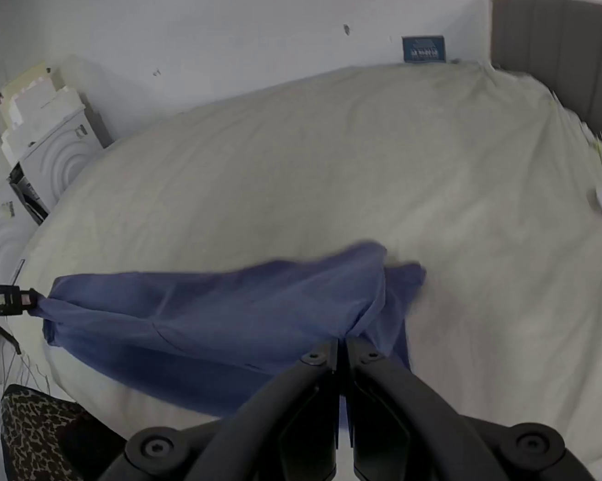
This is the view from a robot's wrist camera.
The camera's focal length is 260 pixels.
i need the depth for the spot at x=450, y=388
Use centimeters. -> It's 16.8 centimeters away.
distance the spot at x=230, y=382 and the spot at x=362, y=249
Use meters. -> Straight line: 0.196 meters.
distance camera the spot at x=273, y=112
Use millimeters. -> The camera is 681 millimeters from the spot at x=273, y=112.
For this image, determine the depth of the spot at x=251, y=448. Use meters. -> 0.048 meters, roughly.
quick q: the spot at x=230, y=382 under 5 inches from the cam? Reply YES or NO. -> NO.
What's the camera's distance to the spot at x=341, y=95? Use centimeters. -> The camera is 64.5 centimeters from the spot at x=341, y=95.
